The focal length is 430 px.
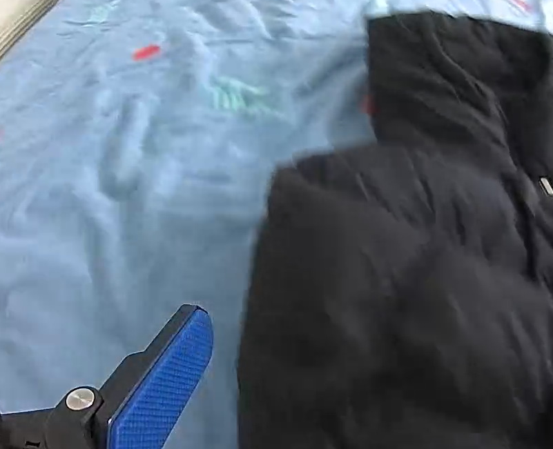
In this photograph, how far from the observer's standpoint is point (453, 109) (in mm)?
369

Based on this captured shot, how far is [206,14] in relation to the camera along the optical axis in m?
0.641

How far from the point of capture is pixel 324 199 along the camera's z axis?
0.938 feet

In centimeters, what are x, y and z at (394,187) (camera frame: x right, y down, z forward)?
(9.1, -2.8, 31.7)

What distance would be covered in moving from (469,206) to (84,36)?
0.661 m

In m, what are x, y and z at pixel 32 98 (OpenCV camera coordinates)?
(-0.364, -0.163, 0.521)

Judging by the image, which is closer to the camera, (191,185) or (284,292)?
(284,292)

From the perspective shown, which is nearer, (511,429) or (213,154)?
(511,429)

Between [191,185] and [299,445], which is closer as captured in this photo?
[299,445]

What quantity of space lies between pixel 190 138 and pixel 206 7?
1.183 ft

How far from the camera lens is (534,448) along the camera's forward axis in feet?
0.622

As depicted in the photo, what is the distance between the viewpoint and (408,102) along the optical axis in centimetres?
39.0

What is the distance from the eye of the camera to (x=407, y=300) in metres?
0.228

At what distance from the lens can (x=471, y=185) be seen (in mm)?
320

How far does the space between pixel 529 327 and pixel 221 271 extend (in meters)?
0.234

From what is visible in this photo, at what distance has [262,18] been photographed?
0.620 meters

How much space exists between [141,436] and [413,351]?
0.550ft
